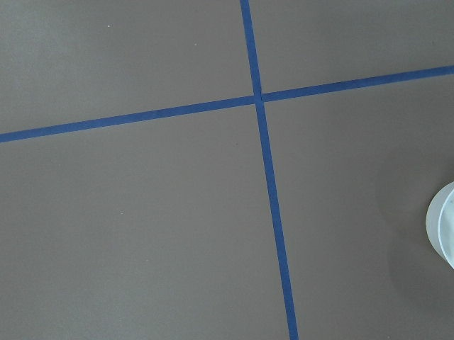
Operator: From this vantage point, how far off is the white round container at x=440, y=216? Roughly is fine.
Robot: The depth is 33 centimetres.
